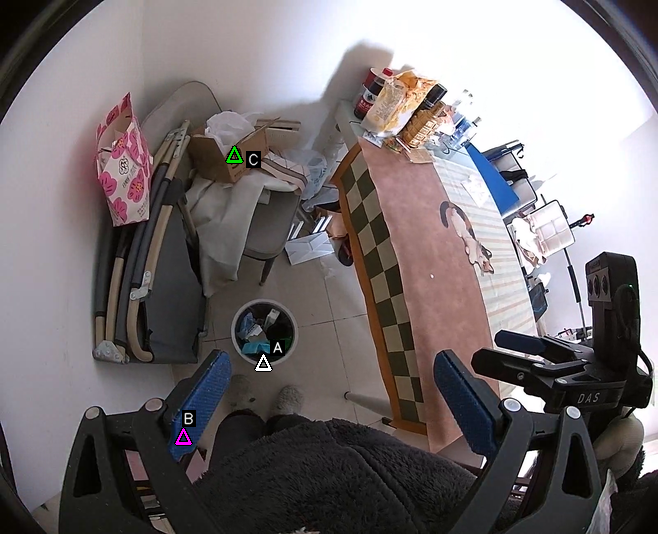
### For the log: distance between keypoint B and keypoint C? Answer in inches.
28.1

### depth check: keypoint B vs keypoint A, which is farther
keypoint A

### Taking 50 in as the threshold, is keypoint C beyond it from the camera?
No.

